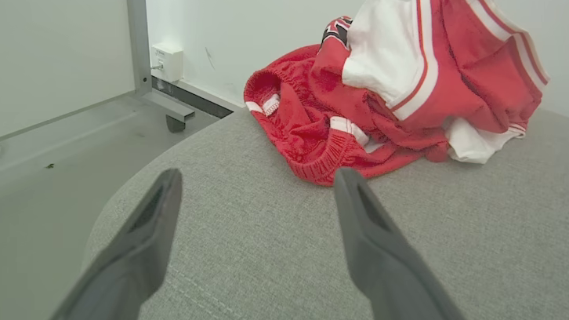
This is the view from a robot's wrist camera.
**Question:** How much distance separates the camera from the surface at column 396, row 171? Roughly is fine.
**Answer:** 33 centimeters.

**Question:** Looking at this photo, what's the depth of the surface at column 537, row 296? Roughly is fine.
**Answer:** 24 centimeters.

**Question:** Can you tell how far the surface at column 557, row 250 is from the camera? Roughly is fine.
**Answer:** 27 centimeters.

**Question:** If I'm looking through this camera, how far away is the surface at column 388, row 37? Roughly is fine.
**Answer:** 34 centimeters.

